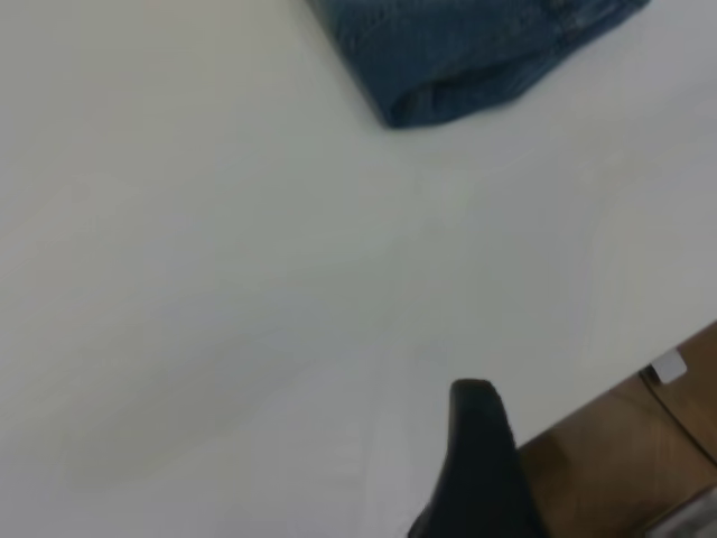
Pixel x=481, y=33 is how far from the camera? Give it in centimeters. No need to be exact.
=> 52 cm
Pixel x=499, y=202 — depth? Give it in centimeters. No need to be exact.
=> 53 cm
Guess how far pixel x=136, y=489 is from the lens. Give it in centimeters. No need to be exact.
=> 43 cm
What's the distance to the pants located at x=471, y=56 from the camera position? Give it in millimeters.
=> 526 mm
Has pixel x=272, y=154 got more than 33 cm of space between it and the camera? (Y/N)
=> Y
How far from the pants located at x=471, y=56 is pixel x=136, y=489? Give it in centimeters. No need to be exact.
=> 39 cm
